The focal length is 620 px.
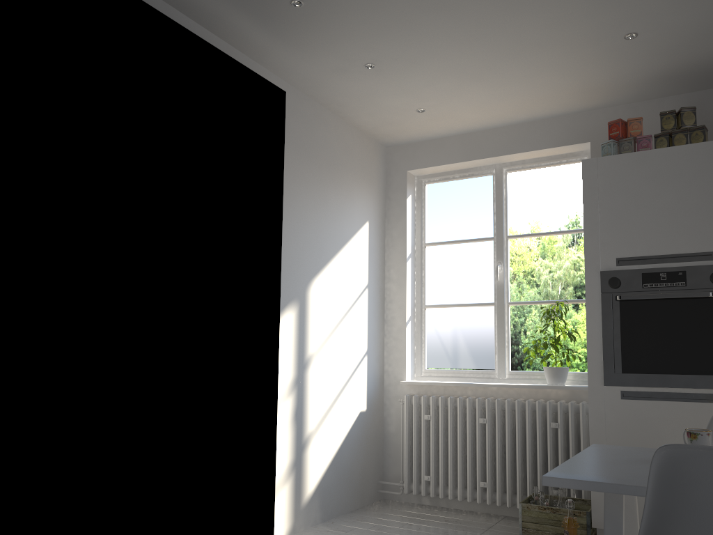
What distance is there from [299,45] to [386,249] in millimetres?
1774

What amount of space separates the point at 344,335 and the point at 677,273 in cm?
196

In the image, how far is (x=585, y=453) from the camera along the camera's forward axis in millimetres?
2102

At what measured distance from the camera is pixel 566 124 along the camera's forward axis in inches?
158

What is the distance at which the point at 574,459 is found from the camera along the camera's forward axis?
198 cm

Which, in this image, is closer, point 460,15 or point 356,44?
point 460,15

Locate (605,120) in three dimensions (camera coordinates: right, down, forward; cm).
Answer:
(157, -107, 388)

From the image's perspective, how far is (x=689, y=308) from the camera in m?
3.09

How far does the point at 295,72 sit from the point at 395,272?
5.37 feet

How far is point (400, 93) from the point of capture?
372cm

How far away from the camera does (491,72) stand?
11.3 feet

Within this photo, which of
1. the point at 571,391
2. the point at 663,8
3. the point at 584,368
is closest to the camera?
the point at 663,8

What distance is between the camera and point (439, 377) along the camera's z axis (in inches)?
174

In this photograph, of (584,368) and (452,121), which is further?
(584,368)

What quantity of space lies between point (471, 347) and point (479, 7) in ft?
7.59

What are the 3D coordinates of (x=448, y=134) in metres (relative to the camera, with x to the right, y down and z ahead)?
(0.65, -1.12, 4.37)

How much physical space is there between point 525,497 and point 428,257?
5.88ft

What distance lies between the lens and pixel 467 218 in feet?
14.7

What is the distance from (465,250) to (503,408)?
3.89 feet

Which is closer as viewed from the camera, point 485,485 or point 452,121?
point 485,485

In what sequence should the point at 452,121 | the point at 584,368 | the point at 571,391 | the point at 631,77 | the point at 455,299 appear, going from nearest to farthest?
the point at 631,77, the point at 571,391, the point at 452,121, the point at 455,299, the point at 584,368

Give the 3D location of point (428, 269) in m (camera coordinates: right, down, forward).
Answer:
(0.54, -0.17, 4.59)

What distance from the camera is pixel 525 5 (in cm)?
279
